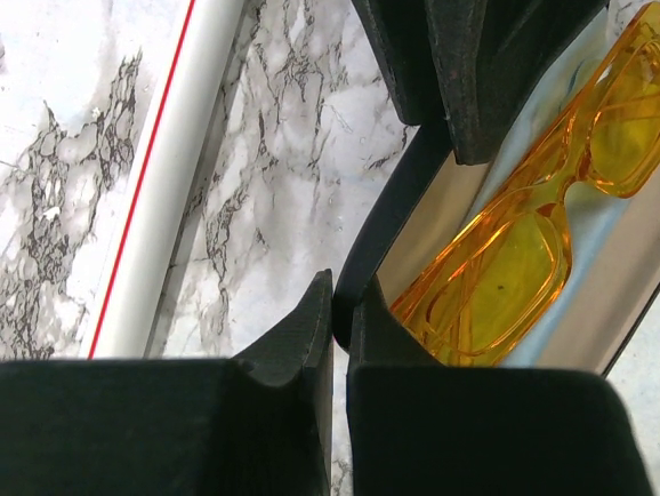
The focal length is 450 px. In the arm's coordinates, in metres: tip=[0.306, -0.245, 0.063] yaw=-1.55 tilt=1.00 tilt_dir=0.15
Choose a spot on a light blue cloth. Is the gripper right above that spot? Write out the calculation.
Light blue cloth: pixel (595, 210)
Going straight down, the gripper lands at: (374, 282)
Gap right in the image ≈ 0.090 m
Gap up in the image ≈ 0.028 m
Image right, in the arm's axes = (cos(yaw), sin(yaw)) = (cos(-1.55), sin(-1.55)) = (0.021, -1.000)
Image up, in the arm's axes = (-sin(yaw), cos(yaw)) = (1.000, 0.021)
Move = gap right × image right + gap up × image up = 0.090 × (0.021, -1.000) + 0.028 × (1.000, 0.021) = (0.030, -0.089) m
Target = tip + move = (0.306, -0.245) + (0.030, -0.089) = (0.336, -0.334) m
Length of the move = √(0.030² + (-0.089)²) = 0.094 m
Lined up (within 0.02 m)? 0.094 ≥ 0.02, so no
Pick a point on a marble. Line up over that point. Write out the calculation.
Marble: pixel (308, 138)
Going straight down, the gripper lands at: (374, 282)
Gap right in the image ≈ -0.030 m
Gap up in the image ≈ 0.065 m
Image right, in the arm's axes = (cos(yaw), sin(yaw)) = (cos(-1.55), sin(-1.55)) = (0.021, -1.000)
Image up, in the arm's axes = (-sin(yaw), cos(yaw)) = (1.000, 0.021)
Move = gap right × image right + gap up × image up = -0.030 × (0.021, -1.000) + 0.065 × (1.000, 0.021) = (0.064, 0.031) m
Target = tip + move = (0.306, -0.245) + (0.064, 0.031) = (0.370, -0.214) m
Length of the move = √(0.064² + 0.031²) = 0.071 m
Lined up to begin with (within 0.02 m)? 0.071 ≥ 0.02, so no
